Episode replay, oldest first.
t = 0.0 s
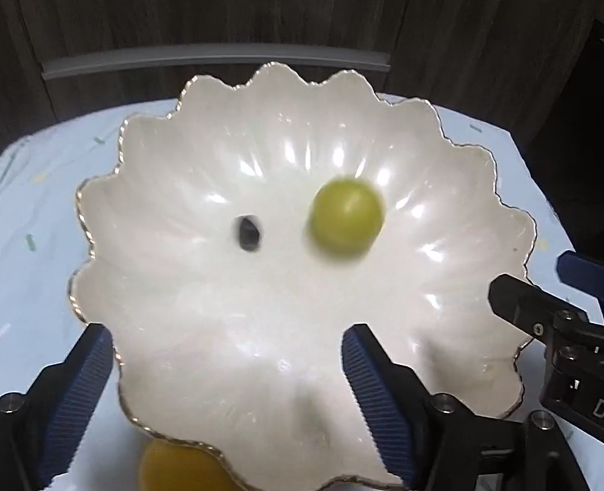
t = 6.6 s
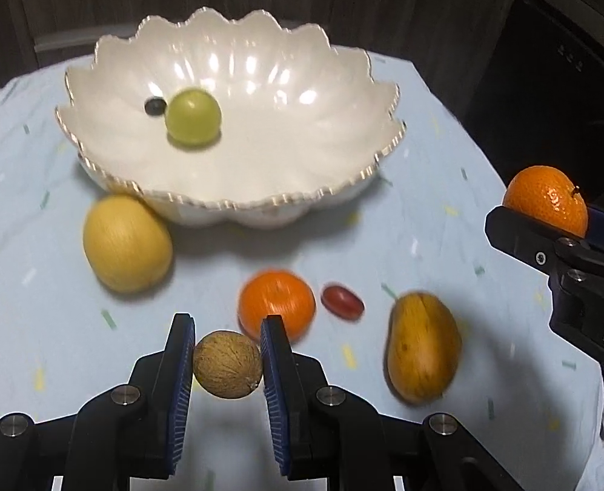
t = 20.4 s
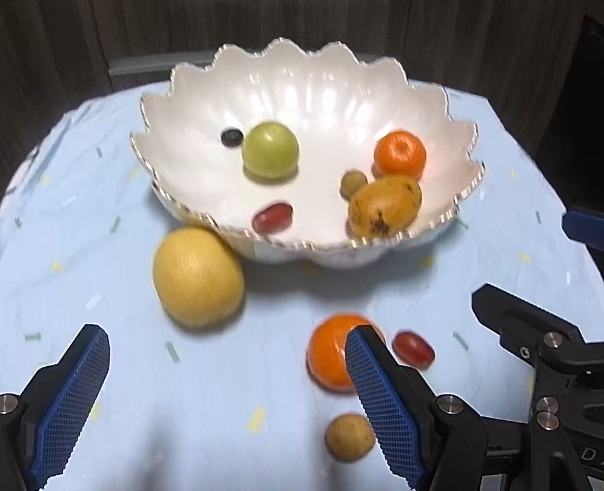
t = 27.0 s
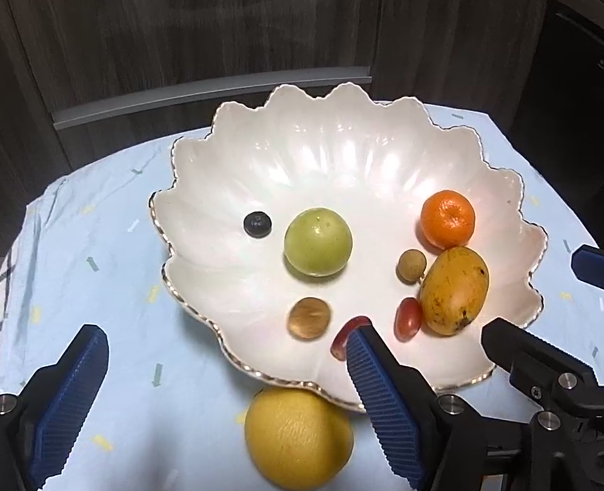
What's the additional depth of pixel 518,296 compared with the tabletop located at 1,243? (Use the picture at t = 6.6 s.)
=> Around 7.0 centimetres, I think.
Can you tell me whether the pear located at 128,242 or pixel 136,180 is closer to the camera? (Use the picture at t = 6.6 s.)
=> I'd say the pear located at 128,242.
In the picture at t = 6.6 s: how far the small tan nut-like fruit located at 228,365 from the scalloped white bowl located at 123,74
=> I get 31.4 centimetres.
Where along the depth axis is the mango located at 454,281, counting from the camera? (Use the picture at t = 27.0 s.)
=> Looks like 23.4 centimetres.
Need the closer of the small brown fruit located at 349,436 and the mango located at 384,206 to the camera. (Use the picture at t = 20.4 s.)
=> Should be the small brown fruit.
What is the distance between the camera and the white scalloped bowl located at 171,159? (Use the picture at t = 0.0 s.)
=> Approximately 23.6 centimetres.
